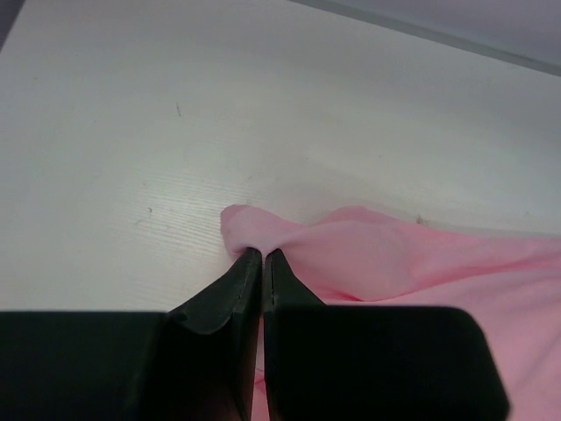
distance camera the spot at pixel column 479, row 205 Roughly 15.5 in
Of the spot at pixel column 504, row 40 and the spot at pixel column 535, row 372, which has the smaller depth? The spot at pixel column 535, row 372
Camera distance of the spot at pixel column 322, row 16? Roughly 17.1 in
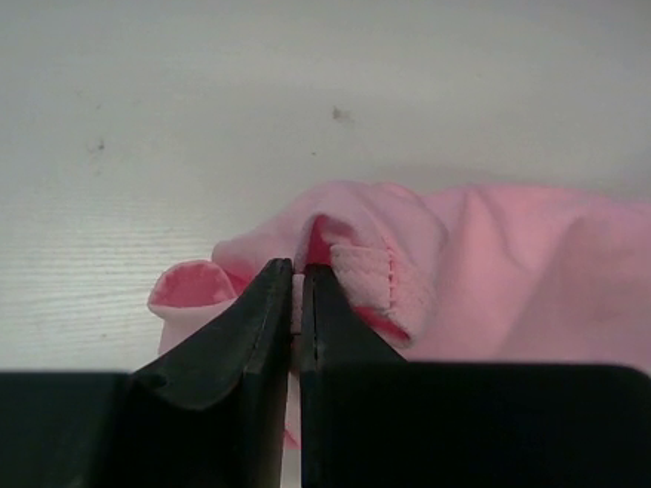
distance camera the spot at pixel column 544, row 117 Roughly 20.2 in
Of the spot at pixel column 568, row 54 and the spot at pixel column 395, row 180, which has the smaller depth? The spot at pixel column 395, row 180
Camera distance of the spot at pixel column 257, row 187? Roughly 17.6 in
